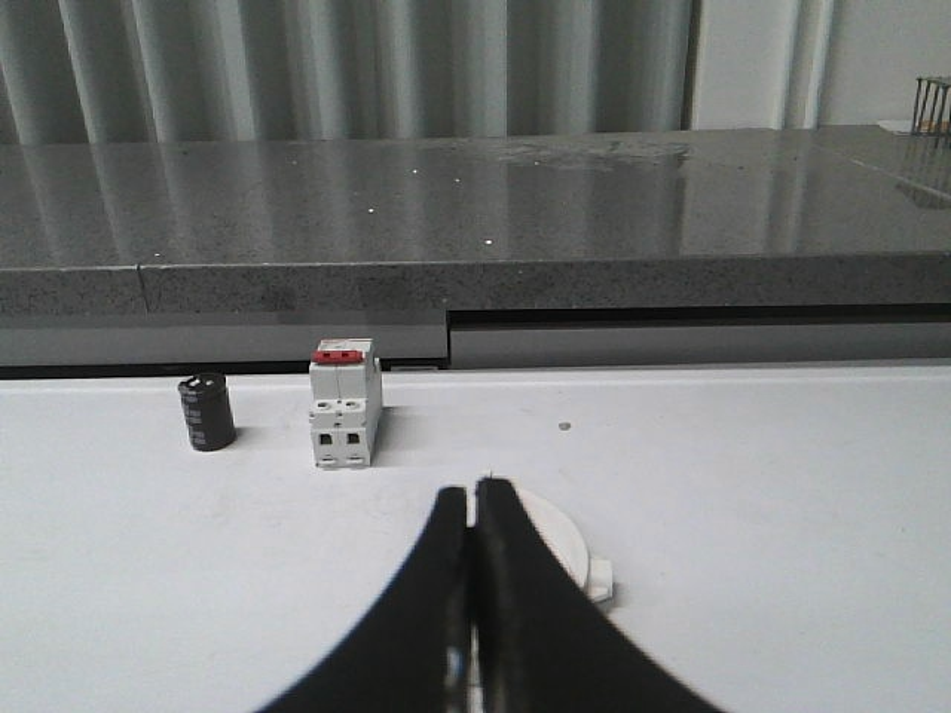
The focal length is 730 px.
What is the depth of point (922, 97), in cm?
102.6
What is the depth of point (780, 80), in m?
1.02
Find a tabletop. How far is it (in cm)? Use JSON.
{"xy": [773, 492], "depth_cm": 44.0}
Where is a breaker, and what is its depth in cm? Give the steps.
Position in the image: (345, 406)
Endpoints: (346, 339), (346, 467)
Size in the image = 467 - 339 = 128 px
Actual size ≈ 8.3 cm
Depth = focal length · actual size / size in the image = 730 · 8.3 / 128 = 47.3 cm
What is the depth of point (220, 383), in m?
0.49
